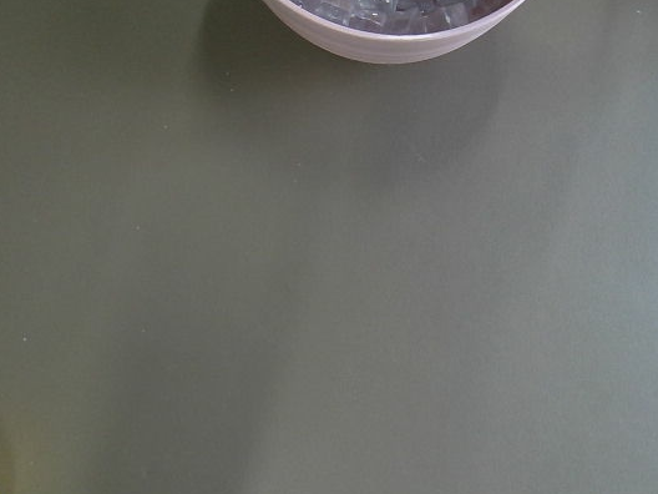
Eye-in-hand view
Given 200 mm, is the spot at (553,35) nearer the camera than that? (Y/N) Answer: N
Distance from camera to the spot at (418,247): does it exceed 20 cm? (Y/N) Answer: Y
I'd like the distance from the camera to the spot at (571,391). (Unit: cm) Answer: 35.7
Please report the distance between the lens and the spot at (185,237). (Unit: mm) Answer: 368
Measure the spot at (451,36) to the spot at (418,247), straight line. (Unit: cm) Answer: 13.3
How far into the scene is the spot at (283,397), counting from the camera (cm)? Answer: 35.5
